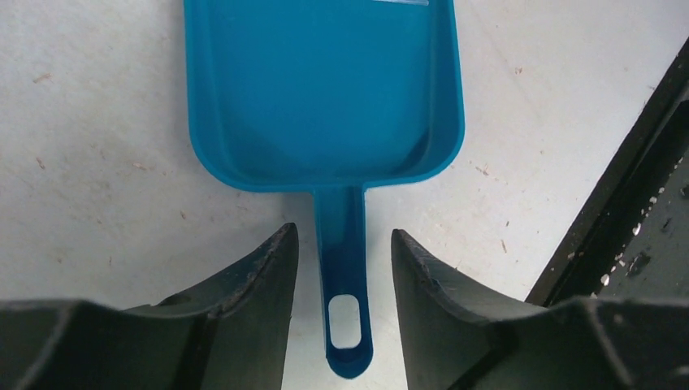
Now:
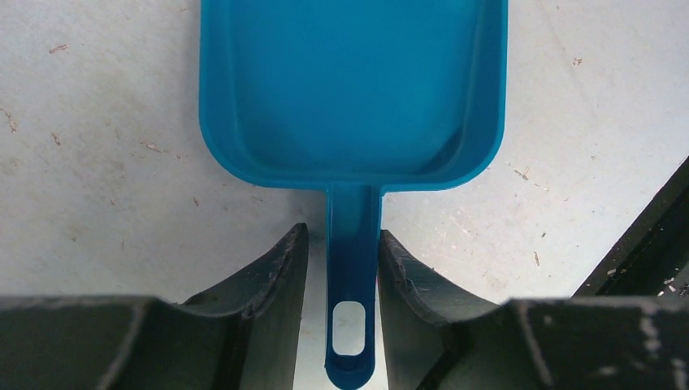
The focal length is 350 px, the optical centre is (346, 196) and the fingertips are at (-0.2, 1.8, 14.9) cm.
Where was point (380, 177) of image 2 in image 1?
[360, 178]
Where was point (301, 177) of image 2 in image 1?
[288, 182]
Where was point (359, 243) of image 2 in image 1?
[347, 241]
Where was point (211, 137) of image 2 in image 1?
[200, 148]
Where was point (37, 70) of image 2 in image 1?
[22, 99]
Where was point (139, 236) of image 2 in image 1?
[127, 252]
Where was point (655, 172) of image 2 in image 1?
[595, 162]
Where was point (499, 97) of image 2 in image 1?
[455, 102]
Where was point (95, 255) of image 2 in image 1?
[82, 275]
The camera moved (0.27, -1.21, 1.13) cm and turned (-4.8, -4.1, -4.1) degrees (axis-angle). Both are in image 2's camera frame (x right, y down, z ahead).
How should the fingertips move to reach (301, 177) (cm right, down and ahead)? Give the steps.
In image 1: (288, 182)
Lens distortion: small
Corrected for the turn = (288, 182) rotated by (4.8, 4.1, 4.1) degrees = (315, 150)
Disparity in y = 150 - 177 = -27 px
Pixels from centre = 150 - 196 = -46 px
Depth = (focal length * move down - pixels from centre * move ahead) / disparity = (350 * (-1.21) - (-46) * 1.13) / (-27) = (-423.5 - (-51.98)) / (-27) = -371.52 / (-27) = 13.8 cm
Right of the camera = (x - centre x) * depth / focal length = (301 - 346) * 13.8 / 350 = -1.8 cm
Down from the camera = (y - centre y) * depth / focal length = (177 - 196) * 13.8 / 350 = -0.7 cm
Offset = (right, down, depth) - fingertips = (-1.8, -0.7, 13.8) - (-0.2, 1.8, 14.9) = (-1.6, -2.5, -1.1) cm
Between the fingers? no
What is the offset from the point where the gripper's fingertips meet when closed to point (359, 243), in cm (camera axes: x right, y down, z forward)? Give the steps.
In image 1: (347, 241)
Lens distortion: small
Corrected for the turn = (347, 241) rotated by (4.8, 4.1, 4.1) degrees = (370, 212)
Disparity in y = 212 - 243 = -31 px
Pixels from centre = 212 - 196 = 16 px
Depth = (focal length * move down - pixels from centre * move ahead) / disparity = (350 * (-1.21) - 16 * 1.13) / (-31) = (-423.5 - 18.08) / (-31) = -441.58 / (-31) = 14.2 cm
Right of the camera = (x - centre x) * depth / focal length = (359 - 346) * 14.2 / 350 = 0.5 cm
Down from the camera = (y - centre y) * depth / focal length = (243 - 196) * 14.2 / 350 = 1.9 cm
Offset = (right, down, depth) - fingertips = (0.5, 1.9, 14.2) - (-0.2, 1.8, 14.9) = (0.7, 0.1, -0.7) cm
Between the fingers? yes
